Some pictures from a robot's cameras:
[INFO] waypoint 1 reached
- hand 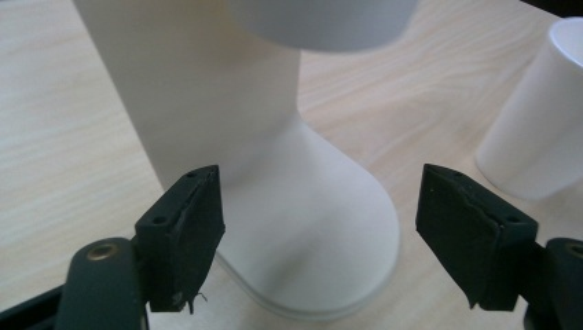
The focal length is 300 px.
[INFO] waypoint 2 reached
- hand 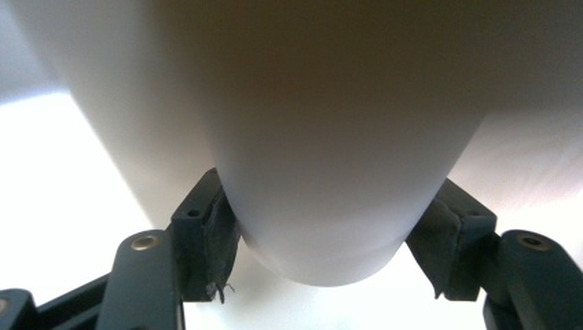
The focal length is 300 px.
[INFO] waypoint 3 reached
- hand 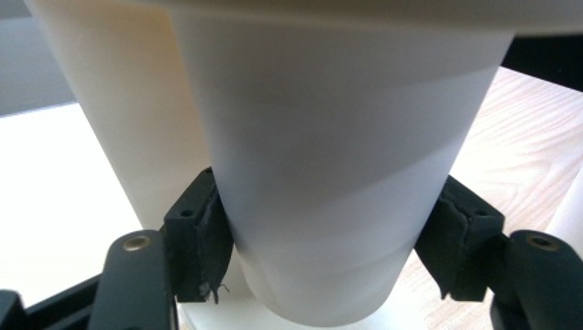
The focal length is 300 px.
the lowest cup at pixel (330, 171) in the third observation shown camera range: 5.4 cm.
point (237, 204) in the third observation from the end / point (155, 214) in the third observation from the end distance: 11.0 cm.
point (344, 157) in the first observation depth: 20.8 cm.
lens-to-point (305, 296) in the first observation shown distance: 14.7 cm.
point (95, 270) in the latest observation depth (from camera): 19.5 cm.
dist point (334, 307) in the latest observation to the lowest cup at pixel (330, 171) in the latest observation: 5.0 cm.
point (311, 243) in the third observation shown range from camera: 6.7 cm.
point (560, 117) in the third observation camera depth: 33.6 cm.
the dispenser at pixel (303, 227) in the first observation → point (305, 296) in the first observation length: 3.8 cm.
